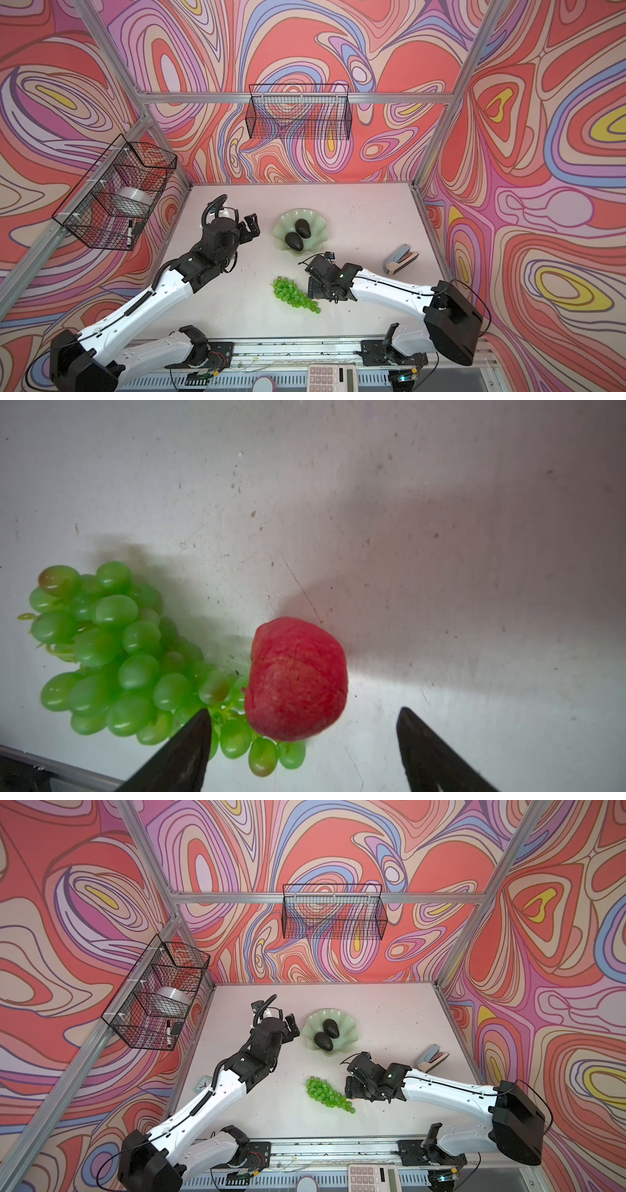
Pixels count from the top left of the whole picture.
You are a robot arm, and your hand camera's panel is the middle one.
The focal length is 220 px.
The along-axis distance from the fingertips to the small red strawberry-like fruit at pixel (296,678) works out to 5 mm.
The glossy green grapes at pixel (118,658) has a depth from the camera of 121 mm.
The lateral offset of the glossy green grapes at pixel (118,658) from the gripper fingertips is 100 mm left.
